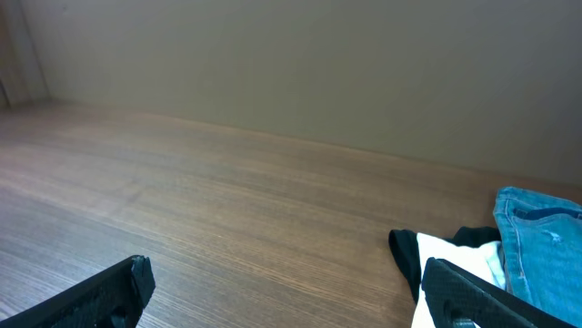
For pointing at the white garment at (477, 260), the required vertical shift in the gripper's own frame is down.
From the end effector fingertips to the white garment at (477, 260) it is 30.8 cm.
